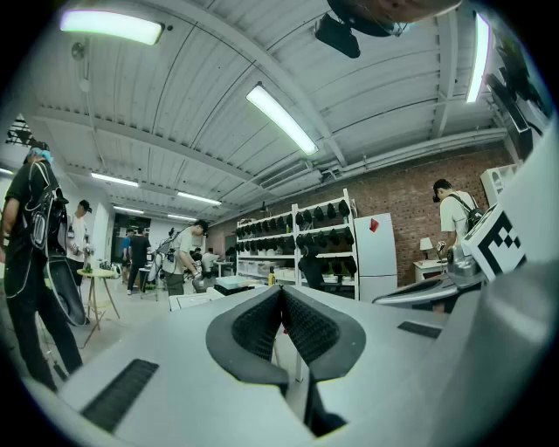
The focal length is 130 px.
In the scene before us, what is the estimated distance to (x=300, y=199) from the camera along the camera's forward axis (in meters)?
3.56

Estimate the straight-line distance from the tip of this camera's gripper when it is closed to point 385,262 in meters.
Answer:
2.24

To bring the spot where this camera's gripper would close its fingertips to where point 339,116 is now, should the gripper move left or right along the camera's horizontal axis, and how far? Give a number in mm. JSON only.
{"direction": "right", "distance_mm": 930}

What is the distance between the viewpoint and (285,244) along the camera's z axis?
267.0 centimetres

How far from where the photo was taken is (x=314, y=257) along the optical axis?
84.15 inches

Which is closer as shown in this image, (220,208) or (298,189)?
(298,189)

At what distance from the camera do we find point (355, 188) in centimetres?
266.6

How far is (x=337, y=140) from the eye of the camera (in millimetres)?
2139

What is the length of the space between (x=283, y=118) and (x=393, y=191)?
2.46 m

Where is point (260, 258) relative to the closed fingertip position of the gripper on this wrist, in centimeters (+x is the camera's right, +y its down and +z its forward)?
(-51.0, 99.9, 330.9)

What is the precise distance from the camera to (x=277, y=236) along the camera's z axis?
290.5 cm

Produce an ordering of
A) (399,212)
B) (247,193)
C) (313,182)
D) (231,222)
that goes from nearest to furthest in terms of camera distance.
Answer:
1. (399,212)
2. (313,182)
3. (247,193)
4. (231,222)

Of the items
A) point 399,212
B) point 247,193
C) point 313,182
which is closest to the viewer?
point 399,212

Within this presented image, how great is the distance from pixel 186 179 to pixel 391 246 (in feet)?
15.74

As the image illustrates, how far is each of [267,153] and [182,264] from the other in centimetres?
255.1

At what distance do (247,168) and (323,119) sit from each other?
2011 mm

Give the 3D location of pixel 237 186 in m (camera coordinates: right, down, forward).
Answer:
(-1.284, -1.012, 3.825)

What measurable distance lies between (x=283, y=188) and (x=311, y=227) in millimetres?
1234

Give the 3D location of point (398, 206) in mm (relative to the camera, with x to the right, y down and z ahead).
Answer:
(2306, -255, 2028)

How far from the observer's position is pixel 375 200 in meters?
2.36

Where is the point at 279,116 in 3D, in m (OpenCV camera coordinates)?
(0.005, -1.229, 1.330)

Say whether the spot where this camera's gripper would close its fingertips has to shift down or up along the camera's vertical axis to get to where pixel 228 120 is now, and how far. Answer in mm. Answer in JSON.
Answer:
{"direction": "up", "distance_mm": 1613}

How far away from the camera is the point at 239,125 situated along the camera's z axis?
1.81 meters

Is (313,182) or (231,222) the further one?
(231,222)

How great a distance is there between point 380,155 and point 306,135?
157.2 centimetres

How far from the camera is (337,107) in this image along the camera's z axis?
149.8 centimetres
